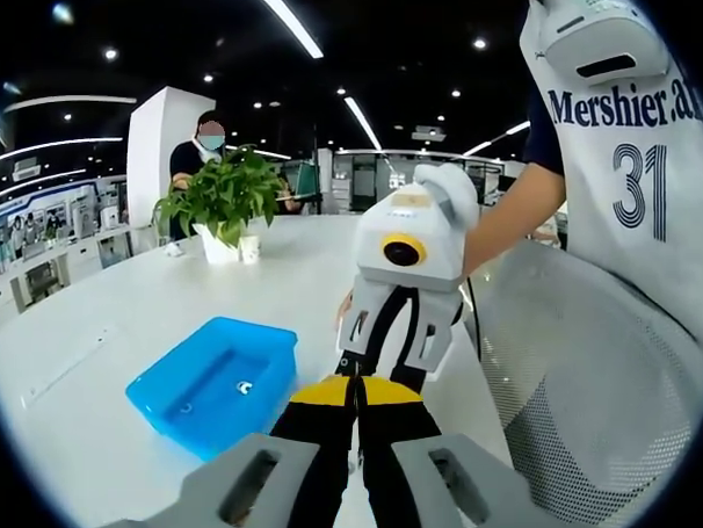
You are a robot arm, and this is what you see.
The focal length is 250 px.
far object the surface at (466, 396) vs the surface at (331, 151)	the surface at (331, 151)
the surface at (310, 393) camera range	3.6 inches
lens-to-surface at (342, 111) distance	157.8 inches
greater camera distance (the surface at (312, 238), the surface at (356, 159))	the surface at (356, 159)
